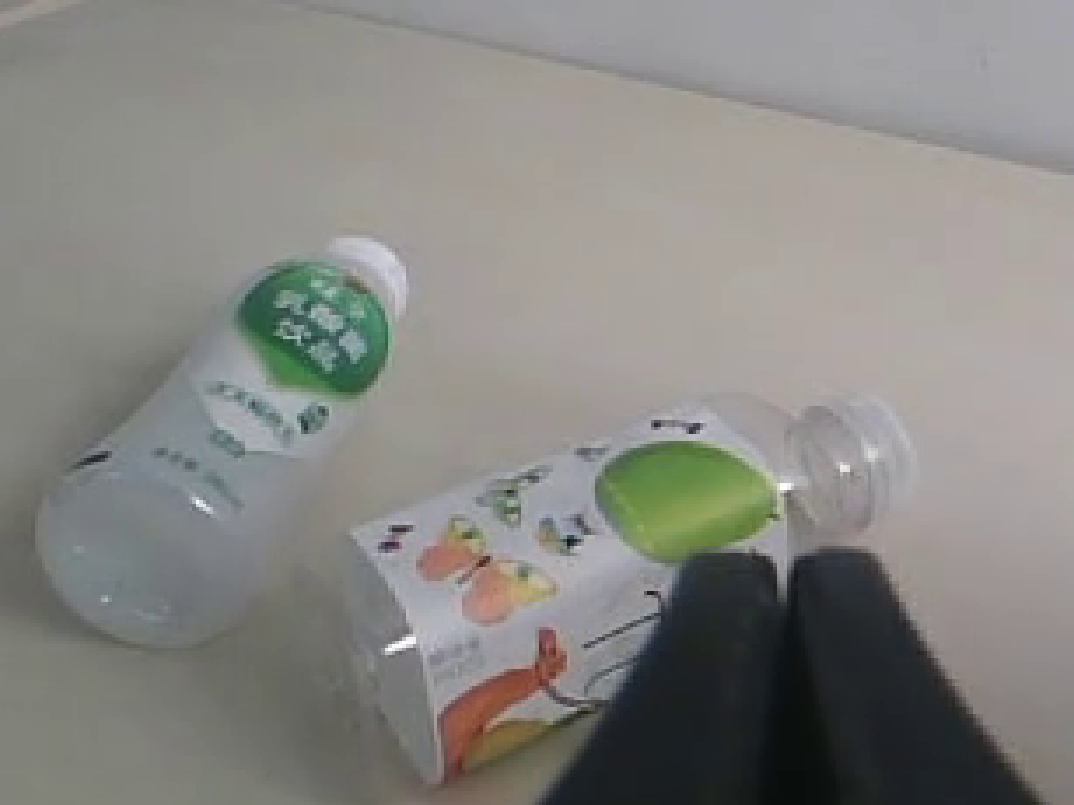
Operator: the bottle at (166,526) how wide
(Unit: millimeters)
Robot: ~57 millimeters.
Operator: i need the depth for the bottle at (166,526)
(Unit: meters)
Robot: ~0.498 meters.
